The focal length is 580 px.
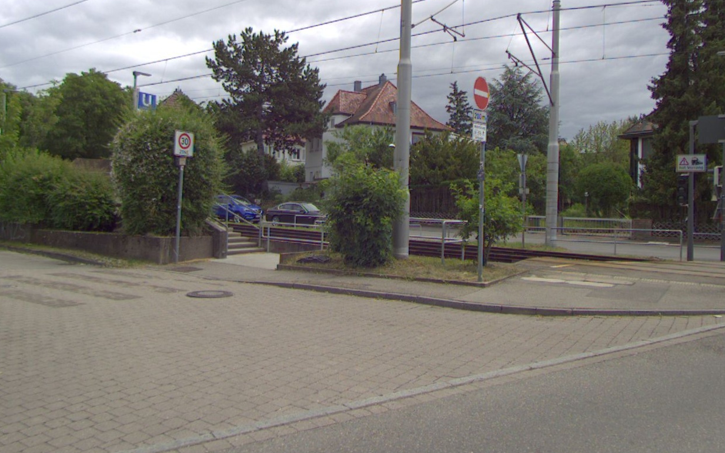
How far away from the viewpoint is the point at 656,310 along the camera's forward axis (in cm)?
869

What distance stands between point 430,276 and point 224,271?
433cm

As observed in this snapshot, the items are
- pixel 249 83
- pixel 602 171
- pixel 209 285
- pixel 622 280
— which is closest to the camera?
pixel 209 285

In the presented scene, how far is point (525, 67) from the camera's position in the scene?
57593mm

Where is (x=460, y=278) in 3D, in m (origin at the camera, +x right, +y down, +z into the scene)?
(1.77, 0.89, 10.83)

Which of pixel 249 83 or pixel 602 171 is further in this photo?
pixel 249 83

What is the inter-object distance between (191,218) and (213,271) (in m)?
3.07

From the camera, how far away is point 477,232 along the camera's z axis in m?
12.5

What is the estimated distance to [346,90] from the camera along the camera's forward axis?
4936cm

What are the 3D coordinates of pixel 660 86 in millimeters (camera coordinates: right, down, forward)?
(15138, -6902, 30276)

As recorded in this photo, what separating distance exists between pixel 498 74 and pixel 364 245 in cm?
4851

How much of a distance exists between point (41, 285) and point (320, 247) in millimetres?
6743

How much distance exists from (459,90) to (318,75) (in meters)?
15.5

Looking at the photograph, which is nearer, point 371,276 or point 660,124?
point 371,276

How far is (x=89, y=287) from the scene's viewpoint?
9398 mm

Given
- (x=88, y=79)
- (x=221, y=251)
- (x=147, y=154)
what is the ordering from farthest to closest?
(x=88, y=79) > (x=221, y=251) > (x=147, y=154)

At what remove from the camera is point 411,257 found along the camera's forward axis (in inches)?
503

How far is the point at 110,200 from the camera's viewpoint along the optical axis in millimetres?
17183

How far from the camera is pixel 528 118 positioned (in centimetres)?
5750

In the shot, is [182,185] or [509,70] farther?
[509,70]

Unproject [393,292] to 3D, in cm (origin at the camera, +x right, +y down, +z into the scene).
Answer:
(49, 103, 962)

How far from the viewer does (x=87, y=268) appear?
12056 millimetres

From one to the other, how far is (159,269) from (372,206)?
4798 mm
